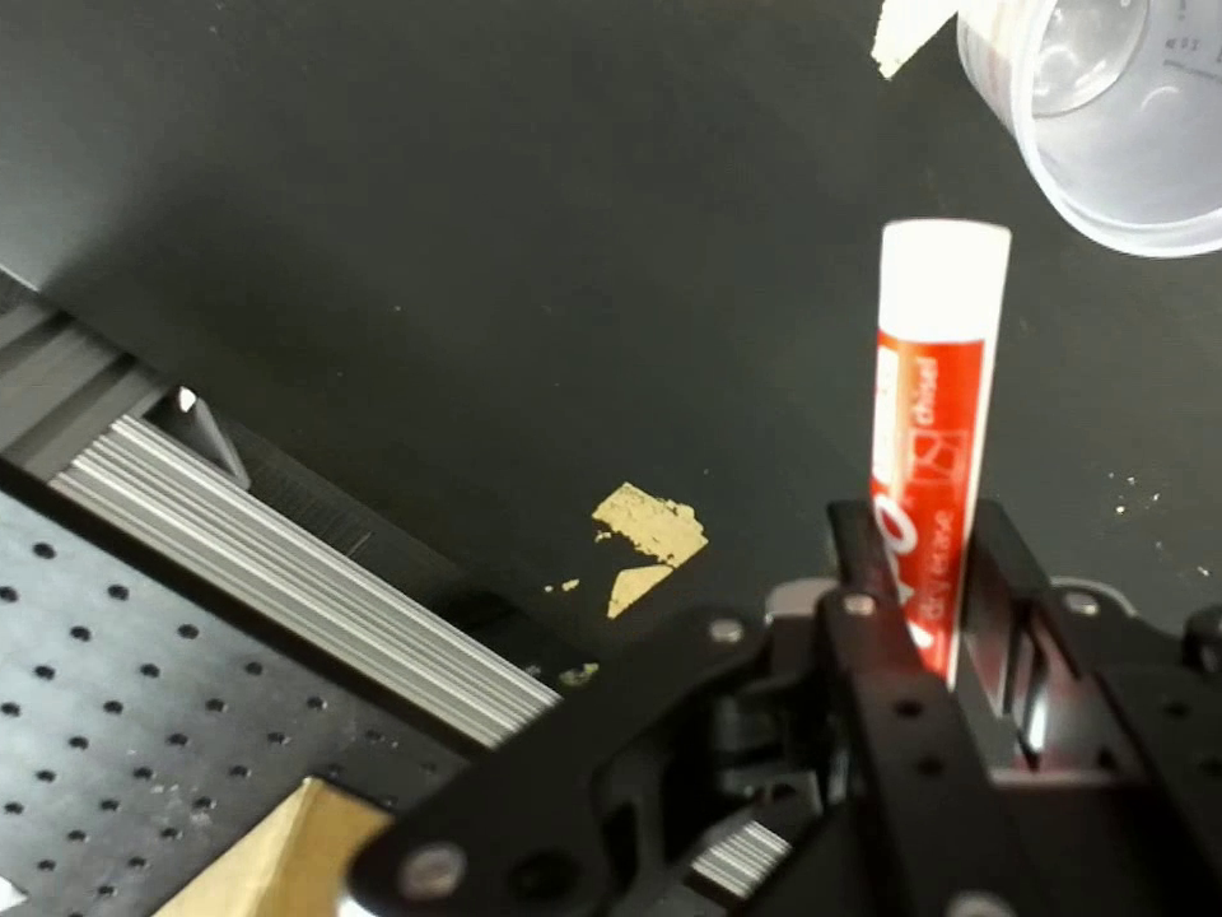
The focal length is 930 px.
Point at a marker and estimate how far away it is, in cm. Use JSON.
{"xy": [937, 420], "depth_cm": 14.3}
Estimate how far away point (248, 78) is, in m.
0.31
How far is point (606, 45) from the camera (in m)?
0.32
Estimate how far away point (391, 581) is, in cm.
43.1
